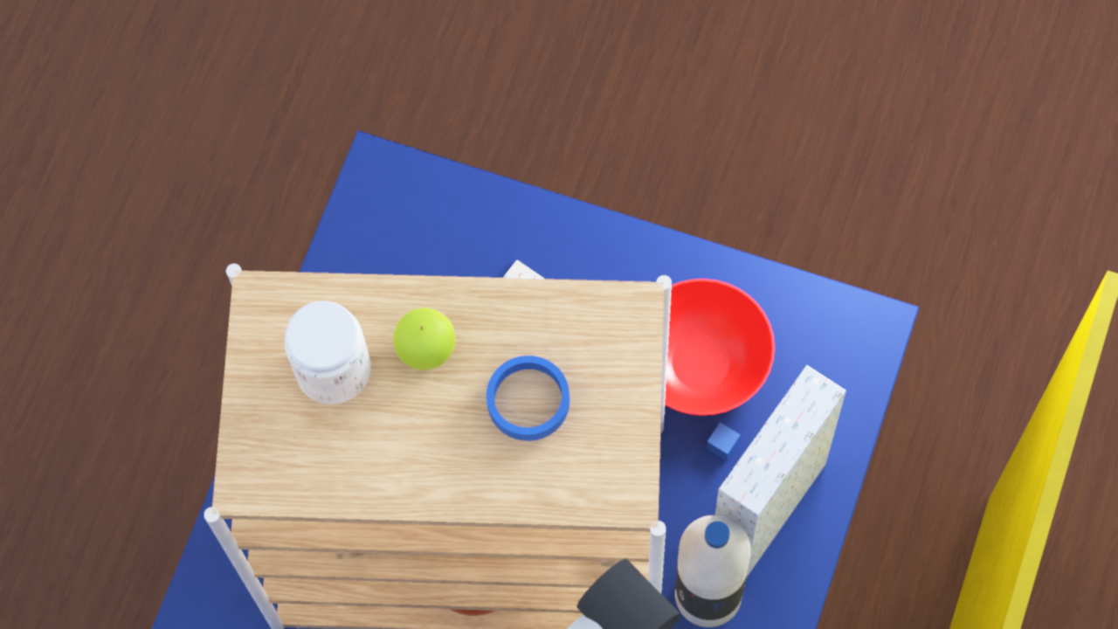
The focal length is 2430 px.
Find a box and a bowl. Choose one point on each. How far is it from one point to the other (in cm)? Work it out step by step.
Box: pixel (782, 460), depth ~ 294.2 cm
Bowl: pixel (714, 348), depth ~ 332.3 cm
Gap across the image ~ 14.3 cm
Depth gap = 332.3 - 294.2 = 38.1 cm
Total distance = sqrt(gap across the image**2 + depth gap**2) = sqrt(14.3**2 + 38.1**2) = 40.7 cm
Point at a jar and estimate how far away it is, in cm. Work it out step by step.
Location: (327, 352)
Opposite edges: (292, 366), (363, 338)
Size in the image = sqrt((363 - 292)**2 + (366 - 338)**2) = 76 px
Physical size ~ 8.3 cm
Distance from the camera = focal length * physical size / size in the image = 2430 * 8.3 / 76 = 265.4 cm
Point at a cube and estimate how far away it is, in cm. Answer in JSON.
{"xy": [723, 441], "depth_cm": 324.8}
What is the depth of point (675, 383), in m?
3.304
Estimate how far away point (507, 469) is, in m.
2.697
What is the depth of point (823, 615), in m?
3.972
